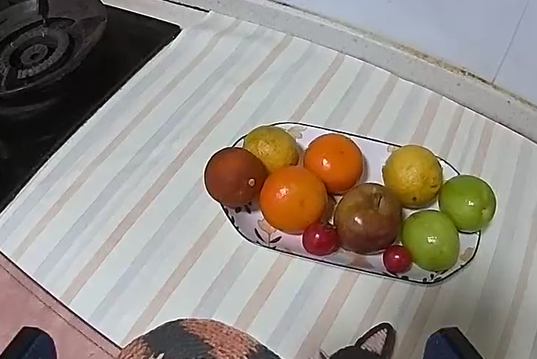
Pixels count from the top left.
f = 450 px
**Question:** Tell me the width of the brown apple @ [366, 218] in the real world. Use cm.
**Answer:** The breadth of the brown apple @ [366, 218] is about 6.4 cm.

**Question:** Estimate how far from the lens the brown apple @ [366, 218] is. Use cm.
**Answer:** From the viewpoint of this photo, the brown apple @ [366, 218] is 38.5 cm away.

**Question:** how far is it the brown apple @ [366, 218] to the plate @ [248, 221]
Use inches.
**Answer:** Measured in 3D, the distance from the brown apple @ [366, 218] to the plate @ [248, 221] is 4.7 in.

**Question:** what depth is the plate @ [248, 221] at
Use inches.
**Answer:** In camera coordinates, the plate @ [248, 221] has a depth of 17.5 in.

